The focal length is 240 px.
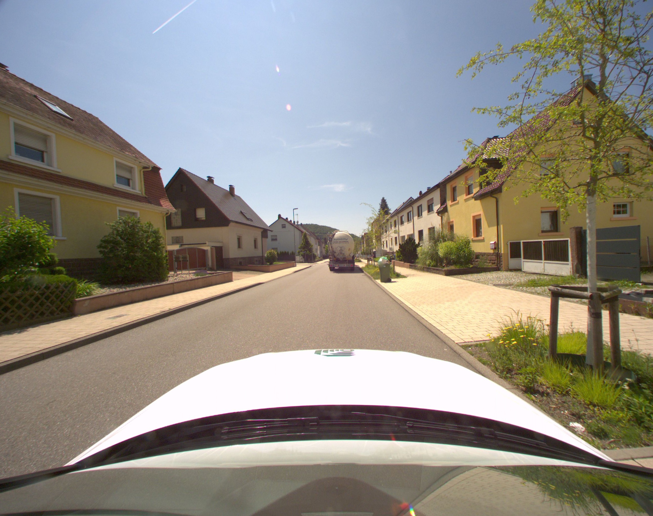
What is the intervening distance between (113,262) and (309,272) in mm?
14952

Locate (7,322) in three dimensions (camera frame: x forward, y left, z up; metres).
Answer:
(5.02, 6.66, -1.34)

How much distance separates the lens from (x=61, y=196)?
971 centimetres

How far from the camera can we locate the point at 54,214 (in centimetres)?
954

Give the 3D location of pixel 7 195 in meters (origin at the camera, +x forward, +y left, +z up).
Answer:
(8.19, 10.86, 2.03)

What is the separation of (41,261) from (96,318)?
1927 millimetres

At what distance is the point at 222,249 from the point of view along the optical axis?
2290 cm

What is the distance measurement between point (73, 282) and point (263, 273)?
14.8 m

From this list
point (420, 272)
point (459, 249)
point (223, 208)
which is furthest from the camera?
point (223, 208)

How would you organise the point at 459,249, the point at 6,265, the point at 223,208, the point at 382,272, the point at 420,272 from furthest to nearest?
the point at 223,208 → the point at 420,272 → the point at 459,249 → the point at 382,272 → the point at 6,265

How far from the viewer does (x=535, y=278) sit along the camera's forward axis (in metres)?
9.46

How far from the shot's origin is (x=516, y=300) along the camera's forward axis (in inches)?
267

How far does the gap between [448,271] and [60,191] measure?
712 inches

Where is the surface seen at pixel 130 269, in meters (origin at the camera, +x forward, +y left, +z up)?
(10.19, 8.36, -0.55)

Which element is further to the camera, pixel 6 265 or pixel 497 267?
pixel 497 267

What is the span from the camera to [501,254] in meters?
13.5

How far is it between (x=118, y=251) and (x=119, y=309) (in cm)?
454

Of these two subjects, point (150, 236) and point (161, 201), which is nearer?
point (150, 236)

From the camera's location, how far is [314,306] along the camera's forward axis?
7.51 m

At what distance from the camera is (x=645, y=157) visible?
2369 millimetres

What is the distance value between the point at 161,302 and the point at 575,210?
64.7 feet

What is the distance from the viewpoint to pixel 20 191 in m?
8.51

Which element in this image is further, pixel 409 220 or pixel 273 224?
pixel 273 224
